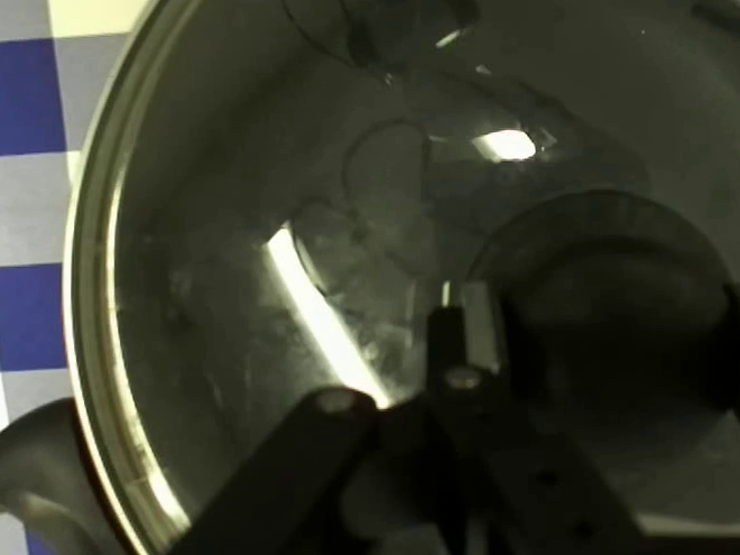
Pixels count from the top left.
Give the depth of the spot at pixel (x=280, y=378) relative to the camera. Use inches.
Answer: ~8.3 inches
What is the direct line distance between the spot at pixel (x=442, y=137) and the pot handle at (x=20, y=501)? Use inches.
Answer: ~6.1 inches
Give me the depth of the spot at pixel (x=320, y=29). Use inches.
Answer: ~7.9 inches
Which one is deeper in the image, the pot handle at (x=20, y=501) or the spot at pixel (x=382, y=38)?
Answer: the pot handle at (x=20, y=501)
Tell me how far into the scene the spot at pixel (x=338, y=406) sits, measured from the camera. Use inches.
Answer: ~4.7 inches
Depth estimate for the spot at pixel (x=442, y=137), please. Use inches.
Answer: ~7.9 inches
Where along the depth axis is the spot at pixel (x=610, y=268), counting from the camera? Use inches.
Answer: ~5.8 inches
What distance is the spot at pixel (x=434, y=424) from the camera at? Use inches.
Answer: ~4.8 inches
